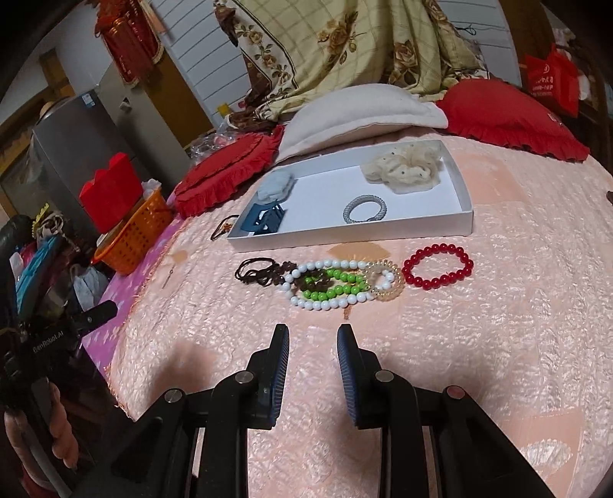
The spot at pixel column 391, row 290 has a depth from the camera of 8.5 in.
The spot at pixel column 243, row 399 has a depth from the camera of 2.7 in.
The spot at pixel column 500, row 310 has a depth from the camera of 6.2 in.
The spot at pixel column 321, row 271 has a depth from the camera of 10.1 in.
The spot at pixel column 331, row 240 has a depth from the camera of 11.4 in.
